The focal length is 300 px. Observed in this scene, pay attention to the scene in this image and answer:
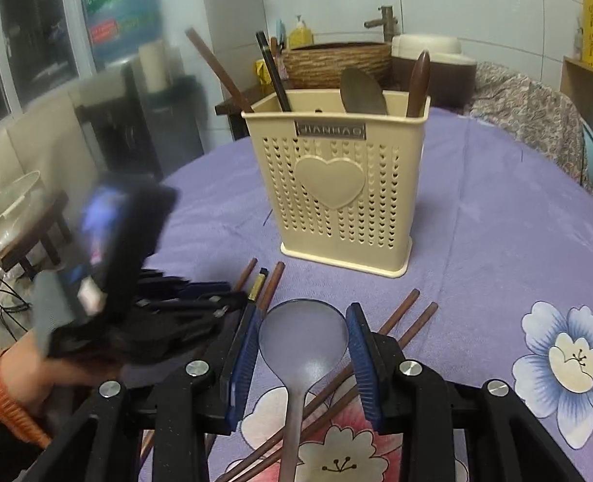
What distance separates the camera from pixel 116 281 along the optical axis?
0.13 m

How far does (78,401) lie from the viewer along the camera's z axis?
5.44 inches

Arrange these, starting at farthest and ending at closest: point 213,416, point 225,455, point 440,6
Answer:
point 440,6 → point 225,455 → point 213,416

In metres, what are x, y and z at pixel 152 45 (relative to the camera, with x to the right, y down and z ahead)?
(-0.442, -0.587, 0.687)

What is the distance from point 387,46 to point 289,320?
0.89m

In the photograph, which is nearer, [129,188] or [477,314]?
[129,188]

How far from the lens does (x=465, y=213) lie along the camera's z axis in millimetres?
316

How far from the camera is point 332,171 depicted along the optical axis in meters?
0.22

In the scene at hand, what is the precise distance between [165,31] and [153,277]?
1.07 metres

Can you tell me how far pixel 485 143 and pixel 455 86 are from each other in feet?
0.91

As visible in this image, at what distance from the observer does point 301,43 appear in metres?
1.02

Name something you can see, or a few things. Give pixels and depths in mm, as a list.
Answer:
- translucent spoon [300,346]: 115 mm
- utensil holder [346,195]: 229 mm
- worktop [497,224]: 292 mm

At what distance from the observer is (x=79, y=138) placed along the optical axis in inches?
35.01

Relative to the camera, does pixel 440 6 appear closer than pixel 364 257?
No

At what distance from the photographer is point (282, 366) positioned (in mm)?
111

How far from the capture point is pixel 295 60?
77.7 cm

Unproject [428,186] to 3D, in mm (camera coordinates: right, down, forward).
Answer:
(176, -73, 367)

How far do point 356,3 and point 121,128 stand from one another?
100.3 cm
